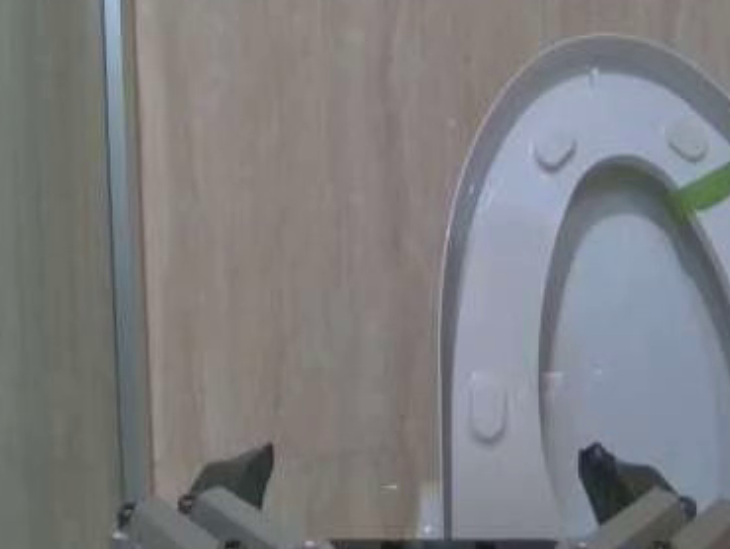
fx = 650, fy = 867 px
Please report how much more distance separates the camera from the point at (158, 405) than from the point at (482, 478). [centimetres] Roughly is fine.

38 cm

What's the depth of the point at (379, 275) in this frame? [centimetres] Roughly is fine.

94 cm

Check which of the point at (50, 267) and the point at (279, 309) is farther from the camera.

the point at (279, 309)

